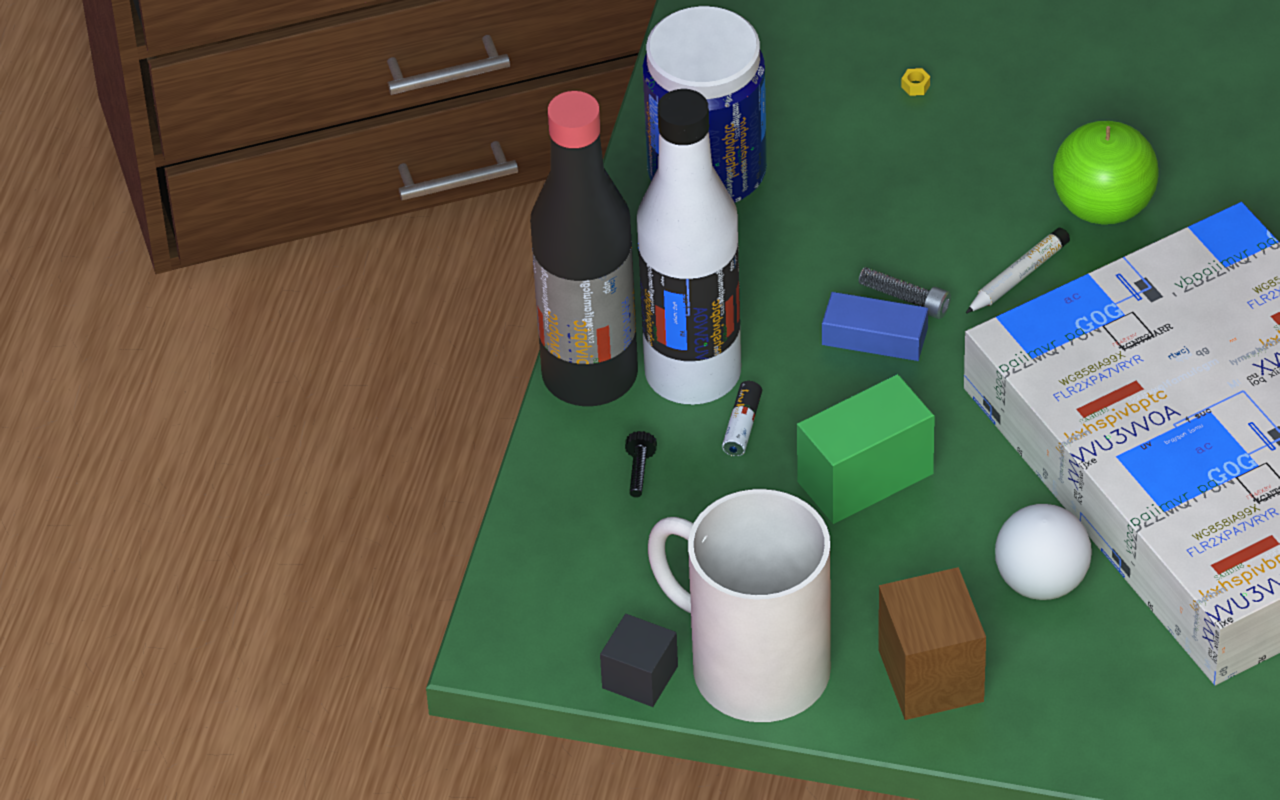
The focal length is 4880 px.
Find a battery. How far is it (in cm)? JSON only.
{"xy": [742, 418], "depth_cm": 297.5}
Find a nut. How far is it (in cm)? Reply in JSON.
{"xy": [915, 77], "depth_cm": 317.6}
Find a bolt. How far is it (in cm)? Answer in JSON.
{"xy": [639, 452], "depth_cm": 296.2}
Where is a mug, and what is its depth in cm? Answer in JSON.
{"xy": [754, 602], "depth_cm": 275.6}
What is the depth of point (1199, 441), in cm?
289.8
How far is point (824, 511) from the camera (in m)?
2.939
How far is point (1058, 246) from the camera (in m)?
3.068
